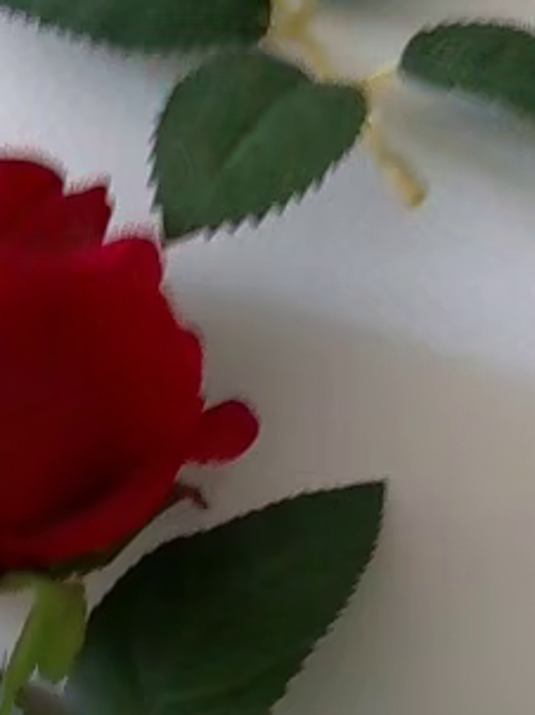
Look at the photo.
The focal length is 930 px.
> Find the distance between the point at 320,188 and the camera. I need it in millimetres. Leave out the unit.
174
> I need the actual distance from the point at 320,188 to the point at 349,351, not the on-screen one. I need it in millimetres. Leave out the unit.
30
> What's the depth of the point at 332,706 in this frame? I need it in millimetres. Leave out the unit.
152
